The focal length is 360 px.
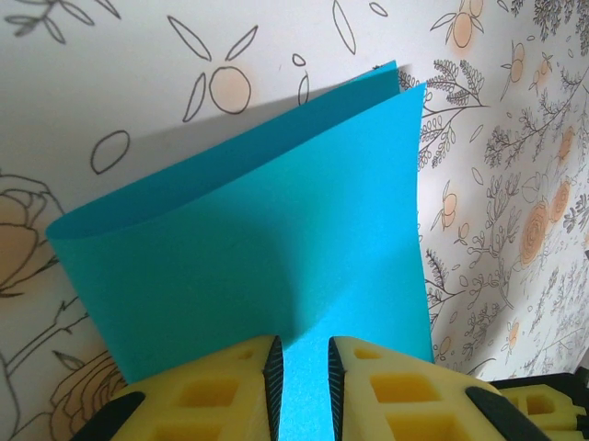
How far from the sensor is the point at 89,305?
0.062 metres

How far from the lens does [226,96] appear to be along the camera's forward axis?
0.232 ft

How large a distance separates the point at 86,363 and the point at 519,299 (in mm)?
234

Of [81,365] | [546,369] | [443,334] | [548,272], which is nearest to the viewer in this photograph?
[81,365]

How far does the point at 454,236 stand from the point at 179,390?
120mm

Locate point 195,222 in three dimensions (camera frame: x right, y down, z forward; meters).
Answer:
(-0.020, 0.000, 0.070)

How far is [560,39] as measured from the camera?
6.64 inches

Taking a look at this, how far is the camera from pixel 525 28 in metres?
0.144

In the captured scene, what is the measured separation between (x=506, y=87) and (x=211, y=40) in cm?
13.1

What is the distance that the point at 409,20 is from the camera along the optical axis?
0.326 feet

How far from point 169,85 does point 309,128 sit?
3.4 cm

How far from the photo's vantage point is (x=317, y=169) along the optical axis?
0.087 meters

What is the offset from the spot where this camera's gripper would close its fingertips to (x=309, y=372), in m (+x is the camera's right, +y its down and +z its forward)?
(0.002, 0.010, 0.010)

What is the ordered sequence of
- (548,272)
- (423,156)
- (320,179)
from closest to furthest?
(320,179) → (423,156) → (548,272)

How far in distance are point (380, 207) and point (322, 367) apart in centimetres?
5.1

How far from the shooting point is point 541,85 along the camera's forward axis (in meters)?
0.168

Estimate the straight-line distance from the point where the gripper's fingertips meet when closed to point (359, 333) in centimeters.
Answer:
2.9

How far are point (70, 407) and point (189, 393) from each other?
0.022 m

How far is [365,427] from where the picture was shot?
0.053 meters

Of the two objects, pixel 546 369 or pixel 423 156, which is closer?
pixel 423 156

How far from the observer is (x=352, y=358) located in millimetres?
75

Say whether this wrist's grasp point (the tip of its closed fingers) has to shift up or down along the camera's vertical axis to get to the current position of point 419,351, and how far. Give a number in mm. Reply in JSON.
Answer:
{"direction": "down", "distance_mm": 19}

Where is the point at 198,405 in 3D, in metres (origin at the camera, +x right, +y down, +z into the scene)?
(-0.019, 0.035, 0.068)

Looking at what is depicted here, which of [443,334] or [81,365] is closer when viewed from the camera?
[81,365]

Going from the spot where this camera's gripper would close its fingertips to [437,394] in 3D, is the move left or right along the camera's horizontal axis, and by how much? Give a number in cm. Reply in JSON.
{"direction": "right", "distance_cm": 2.2}

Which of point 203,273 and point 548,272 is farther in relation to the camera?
point 548,272

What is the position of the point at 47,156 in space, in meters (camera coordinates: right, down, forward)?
(-0.039, -0.010, 0.055)
